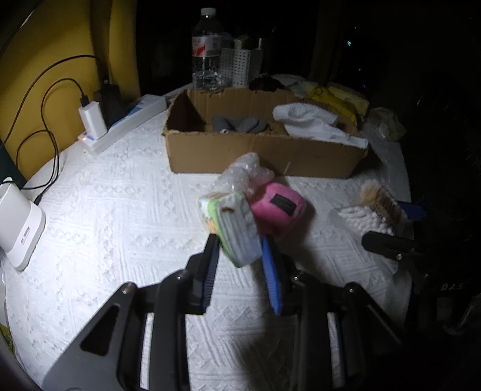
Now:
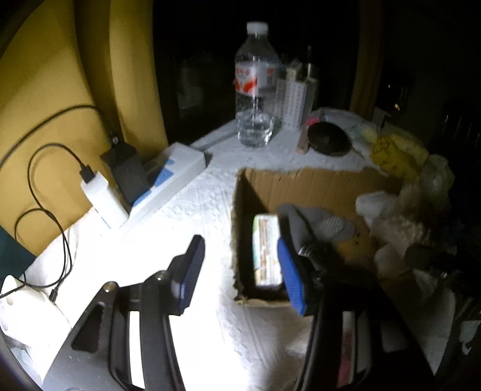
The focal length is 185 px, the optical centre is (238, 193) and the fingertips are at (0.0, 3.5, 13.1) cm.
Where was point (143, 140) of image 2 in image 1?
[123, 88]
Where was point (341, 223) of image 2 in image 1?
[256, 121]
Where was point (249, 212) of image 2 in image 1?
[191, 123]
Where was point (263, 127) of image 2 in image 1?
[212, 80]
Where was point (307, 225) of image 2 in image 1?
[230, 125]
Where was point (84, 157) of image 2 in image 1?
[84, 90]
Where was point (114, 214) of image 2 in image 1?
[98, 129]
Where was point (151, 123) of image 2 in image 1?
[130, 75]
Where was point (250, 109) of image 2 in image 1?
[201, 68]
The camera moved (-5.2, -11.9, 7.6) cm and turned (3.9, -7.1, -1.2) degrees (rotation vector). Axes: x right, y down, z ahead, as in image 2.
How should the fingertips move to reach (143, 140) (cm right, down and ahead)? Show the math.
Same point in image 1: (123, 88)
Lens distortion: too large to triangulate
Depth ~ 23.1 cm
Right of the camera ~ -13.7 cm
Down from the camera ~ -7.7 cm
From the fingertips = (right, down, depth) - fingertips = (-13.7, -7.7, 23.1) - (0.0, 3.5, 13.1) = (-13.7, -11.2, 10.0) cm
Would the fingertips close on that exact spot? no
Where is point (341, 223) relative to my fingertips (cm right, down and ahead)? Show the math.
Same point in image 1: (256, 121)
Lens distortion: too large to triangulate
Depth ~ 17.5 cm
Right of the camera ~ 11.1 cm
Down from the camera ~ 3.2 cm
From the fingertips = (right, down, depth) - fingertips = (11.1, 3.2, 17.5) - (0.0, 3.5, 13.1) = (11.1, -0.3, 4.4) cm
Would the fingertips close on that exact spot? no
